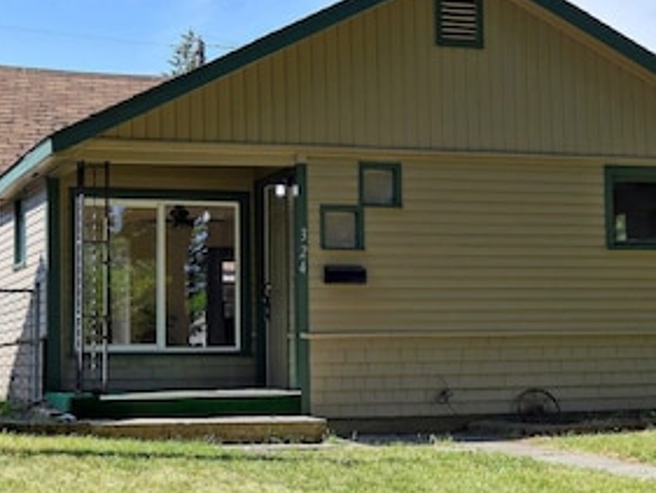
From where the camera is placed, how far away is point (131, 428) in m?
11.9

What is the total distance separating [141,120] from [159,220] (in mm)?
1916

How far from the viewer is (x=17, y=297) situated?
50.1 feet

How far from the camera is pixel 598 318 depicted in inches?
562

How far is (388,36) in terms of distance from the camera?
45.2ft

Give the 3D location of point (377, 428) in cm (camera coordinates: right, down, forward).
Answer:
(53, 199, 1335)

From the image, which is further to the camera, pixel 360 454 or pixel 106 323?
pixel 106 323

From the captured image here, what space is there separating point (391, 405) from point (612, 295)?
3028 millimetres

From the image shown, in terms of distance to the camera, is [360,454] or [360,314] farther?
[360,314]

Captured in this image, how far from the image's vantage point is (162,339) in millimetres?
14237

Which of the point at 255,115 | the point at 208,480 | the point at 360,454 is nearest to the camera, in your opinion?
the point at 208,480

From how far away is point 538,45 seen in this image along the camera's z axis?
47.0ft

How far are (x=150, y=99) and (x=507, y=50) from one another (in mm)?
4315

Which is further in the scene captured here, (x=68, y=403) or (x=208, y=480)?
(x=68, y=403)

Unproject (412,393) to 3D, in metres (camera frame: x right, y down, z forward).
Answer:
(0.92, 1.62, 13.48)

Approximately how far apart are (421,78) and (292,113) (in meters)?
1.62

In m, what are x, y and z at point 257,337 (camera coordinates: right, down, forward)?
(-0.83, 1.08, 14.50)

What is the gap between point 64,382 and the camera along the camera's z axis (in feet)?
43.8

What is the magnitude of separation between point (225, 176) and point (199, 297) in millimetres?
1477

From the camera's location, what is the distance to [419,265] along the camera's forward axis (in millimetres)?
13555

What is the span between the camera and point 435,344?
44.7 ft

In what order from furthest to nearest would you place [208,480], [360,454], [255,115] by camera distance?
1. [255,115]
2. [360,454]
3. [208,480]

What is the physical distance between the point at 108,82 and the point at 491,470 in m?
10.8
